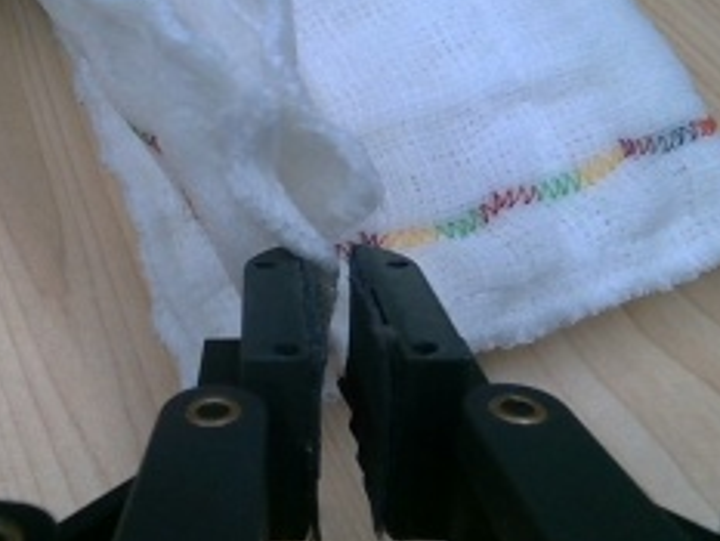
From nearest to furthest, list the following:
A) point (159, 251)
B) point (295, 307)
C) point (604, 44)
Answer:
point (295, 307) < point (159, 251) < point (604, 44)

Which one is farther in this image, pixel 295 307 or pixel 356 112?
pixel 356 112

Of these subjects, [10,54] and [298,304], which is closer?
[298,304]

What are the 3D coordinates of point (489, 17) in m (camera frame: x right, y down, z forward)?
(0.027, -0.053, 0.143)

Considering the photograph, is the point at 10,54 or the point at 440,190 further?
the point at 10,54

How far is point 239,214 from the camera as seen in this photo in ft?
0.35

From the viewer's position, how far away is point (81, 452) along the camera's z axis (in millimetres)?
121

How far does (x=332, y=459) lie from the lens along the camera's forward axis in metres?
0.11

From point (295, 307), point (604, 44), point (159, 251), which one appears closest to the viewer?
point (295, 307)

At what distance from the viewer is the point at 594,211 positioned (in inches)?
5.57

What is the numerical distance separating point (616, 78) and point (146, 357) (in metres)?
0.11

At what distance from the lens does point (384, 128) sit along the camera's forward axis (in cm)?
13.5

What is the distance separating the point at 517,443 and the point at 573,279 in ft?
0.26

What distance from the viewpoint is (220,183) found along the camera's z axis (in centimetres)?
10.9

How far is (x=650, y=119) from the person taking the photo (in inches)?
5.87

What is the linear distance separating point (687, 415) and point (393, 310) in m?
0.09

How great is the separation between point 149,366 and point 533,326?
75 mm

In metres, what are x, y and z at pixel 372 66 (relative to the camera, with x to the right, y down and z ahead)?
(0.002, -0.042, 0.138)

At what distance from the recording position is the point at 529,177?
0.14 meters

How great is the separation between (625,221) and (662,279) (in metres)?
0.01

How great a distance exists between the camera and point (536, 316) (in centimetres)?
13.7

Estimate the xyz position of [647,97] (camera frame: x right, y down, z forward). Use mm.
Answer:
(60, -37, 150)

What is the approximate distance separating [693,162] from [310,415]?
11.4 cm
